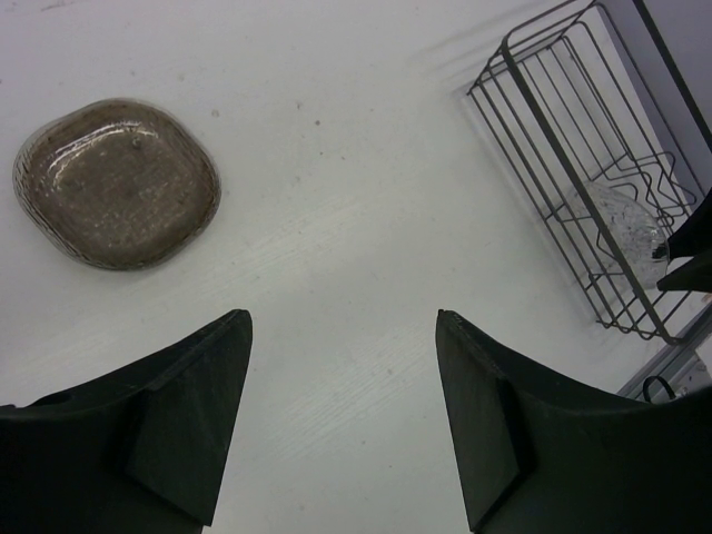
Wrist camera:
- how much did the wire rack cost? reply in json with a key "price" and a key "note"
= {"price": null, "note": "can't tell the price from a photo"}
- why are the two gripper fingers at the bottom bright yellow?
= they're not yellow, they're black
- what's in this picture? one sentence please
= a robot's wrist or gripper view of a white surface with a shiny brownish dish on the left, a dark wire rack holding something clear on the right, and black gripper fingers at the bottom.
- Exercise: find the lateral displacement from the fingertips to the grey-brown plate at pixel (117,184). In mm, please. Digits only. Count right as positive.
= -207
